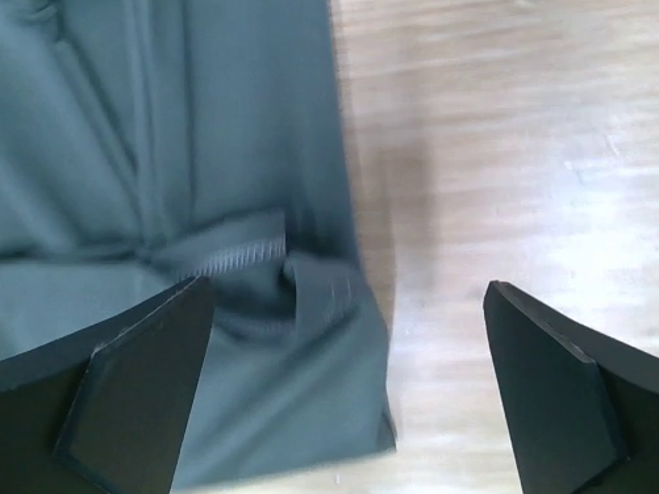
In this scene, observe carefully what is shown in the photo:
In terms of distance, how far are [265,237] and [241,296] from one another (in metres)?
0.029

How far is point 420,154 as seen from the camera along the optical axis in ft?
0.736

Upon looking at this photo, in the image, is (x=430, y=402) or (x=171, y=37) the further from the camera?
(x=430, y=402)

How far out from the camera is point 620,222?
21.6 cm

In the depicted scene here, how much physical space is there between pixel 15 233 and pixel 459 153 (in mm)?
224

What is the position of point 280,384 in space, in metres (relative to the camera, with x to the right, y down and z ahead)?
(-0.021, 0.060, 0.229)

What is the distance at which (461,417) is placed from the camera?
0.825 feet

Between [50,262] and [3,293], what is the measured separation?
34mm

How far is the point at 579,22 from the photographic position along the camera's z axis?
20.0 centimetres

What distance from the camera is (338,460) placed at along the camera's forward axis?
0.823ft

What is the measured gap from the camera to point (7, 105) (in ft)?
0.833

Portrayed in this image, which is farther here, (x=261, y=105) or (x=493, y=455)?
(x=493, y=455)

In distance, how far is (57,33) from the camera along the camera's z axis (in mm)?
239

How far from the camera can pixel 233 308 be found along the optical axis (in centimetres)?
22.8

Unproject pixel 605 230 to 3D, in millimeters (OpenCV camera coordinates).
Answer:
(120, -7, 218)

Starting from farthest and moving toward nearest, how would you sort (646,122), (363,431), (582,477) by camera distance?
(363,431)
(646,122)
(582,477)

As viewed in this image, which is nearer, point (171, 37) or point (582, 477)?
point (582, 477)

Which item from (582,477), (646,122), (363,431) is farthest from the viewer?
(363,431)

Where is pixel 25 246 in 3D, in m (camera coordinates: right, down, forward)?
(-0.152, 0.000, 0.264)

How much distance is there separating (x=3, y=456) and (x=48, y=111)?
0.746ft

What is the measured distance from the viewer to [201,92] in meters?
0.233

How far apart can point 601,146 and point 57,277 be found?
257mm

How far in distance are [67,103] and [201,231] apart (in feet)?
0.295
